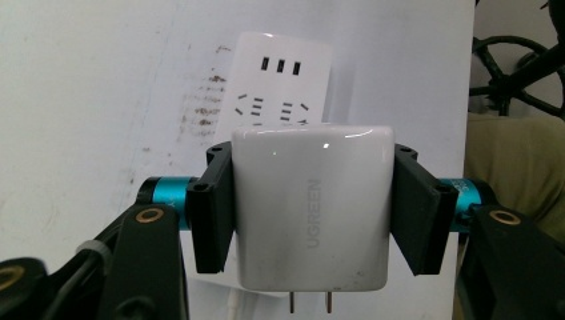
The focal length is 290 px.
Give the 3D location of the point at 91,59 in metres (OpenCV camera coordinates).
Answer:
(-0.196, -0.103, 0.294)

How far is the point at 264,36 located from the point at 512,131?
0.35 metres

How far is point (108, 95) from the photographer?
0.935ft

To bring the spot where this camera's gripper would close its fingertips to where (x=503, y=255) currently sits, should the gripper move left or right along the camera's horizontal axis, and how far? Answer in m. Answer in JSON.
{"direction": "right", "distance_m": 0.035}

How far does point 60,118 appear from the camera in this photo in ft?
0.93

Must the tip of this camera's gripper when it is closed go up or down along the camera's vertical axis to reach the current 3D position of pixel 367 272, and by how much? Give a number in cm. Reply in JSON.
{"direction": "down", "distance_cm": 2.8}

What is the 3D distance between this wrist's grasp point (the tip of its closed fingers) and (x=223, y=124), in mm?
147

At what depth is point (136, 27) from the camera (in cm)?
29.9

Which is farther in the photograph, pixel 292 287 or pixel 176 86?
pixel 176 86

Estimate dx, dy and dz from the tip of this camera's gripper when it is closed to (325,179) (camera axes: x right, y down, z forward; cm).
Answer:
(0.3, -0.2, -3.1)

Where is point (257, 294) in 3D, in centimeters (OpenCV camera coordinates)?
(-2.1, 11.2, 24.2)

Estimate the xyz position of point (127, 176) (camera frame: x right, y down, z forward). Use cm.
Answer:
(-14.4, 1.5, 26.7)

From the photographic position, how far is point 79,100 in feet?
0.94

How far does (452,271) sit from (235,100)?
232 mm

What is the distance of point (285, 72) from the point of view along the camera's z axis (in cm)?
25.0

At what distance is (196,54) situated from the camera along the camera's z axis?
0.29 metres

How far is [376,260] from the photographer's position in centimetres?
8.9

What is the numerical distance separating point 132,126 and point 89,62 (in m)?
0.09

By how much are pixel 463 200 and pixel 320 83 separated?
187 millimetres

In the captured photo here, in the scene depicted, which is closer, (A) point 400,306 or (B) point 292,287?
(B) point 292,287

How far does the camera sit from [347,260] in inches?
3.45

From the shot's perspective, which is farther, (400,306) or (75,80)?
(75,80)

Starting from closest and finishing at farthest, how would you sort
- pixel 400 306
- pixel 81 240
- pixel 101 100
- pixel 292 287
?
1. pixel 292 287
2. pixel 400 306
3. pixel 81 240
4. pixel 101 100

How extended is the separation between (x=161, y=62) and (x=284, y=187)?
0.862 ft

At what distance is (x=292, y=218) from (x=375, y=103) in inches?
8.55

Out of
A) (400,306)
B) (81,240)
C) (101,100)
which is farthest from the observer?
(101,100)

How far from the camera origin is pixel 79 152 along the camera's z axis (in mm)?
274
